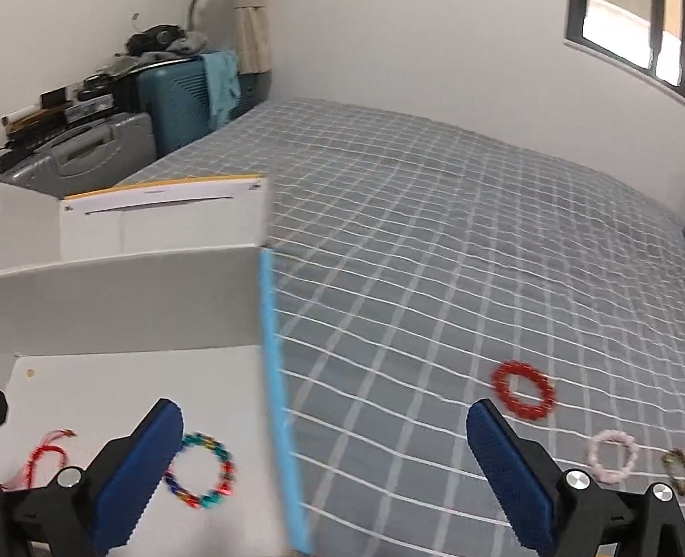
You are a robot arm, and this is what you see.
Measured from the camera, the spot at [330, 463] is 10.0 inches away.
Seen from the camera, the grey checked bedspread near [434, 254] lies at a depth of 20.9 inches.
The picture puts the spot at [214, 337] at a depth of 13.0 inches.
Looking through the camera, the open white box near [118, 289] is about 10.7 inches away.
